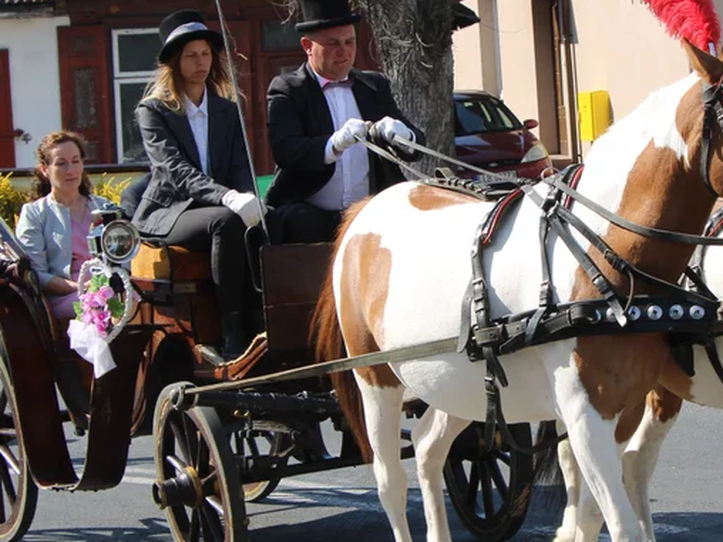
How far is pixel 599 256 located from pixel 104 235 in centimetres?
243

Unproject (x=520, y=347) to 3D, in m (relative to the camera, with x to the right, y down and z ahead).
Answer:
(0.50, 0.24, 5.22)

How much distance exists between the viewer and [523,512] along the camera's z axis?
7.15 metres

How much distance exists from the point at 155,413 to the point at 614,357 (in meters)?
2.57

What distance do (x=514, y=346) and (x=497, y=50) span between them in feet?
82.6

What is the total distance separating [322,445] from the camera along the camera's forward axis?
7.16 meters

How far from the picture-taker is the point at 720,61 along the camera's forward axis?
4903 mm

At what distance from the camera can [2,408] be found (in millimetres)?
7930

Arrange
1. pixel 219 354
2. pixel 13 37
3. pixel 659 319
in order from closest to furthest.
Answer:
pixel 659 319
pixel 219 354
pixel 13 37

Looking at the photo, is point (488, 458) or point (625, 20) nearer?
point (488, 458)

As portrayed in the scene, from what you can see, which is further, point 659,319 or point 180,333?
point 180,333

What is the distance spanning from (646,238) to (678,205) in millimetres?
140

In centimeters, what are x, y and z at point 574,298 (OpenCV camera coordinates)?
(67, 8, 518)

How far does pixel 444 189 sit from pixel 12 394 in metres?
2.37

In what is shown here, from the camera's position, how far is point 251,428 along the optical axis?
24.1 ft

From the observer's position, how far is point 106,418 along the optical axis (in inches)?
286

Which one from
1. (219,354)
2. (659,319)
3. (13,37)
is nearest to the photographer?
(659,319)

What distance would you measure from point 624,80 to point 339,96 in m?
17.5

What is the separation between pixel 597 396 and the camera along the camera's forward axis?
5136mm

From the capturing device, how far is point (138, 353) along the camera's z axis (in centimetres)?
724

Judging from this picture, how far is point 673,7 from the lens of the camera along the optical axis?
5515mm

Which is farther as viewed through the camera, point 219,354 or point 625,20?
point 625,20

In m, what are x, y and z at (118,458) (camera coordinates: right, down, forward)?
(-1.05, 0.81, 7.25)
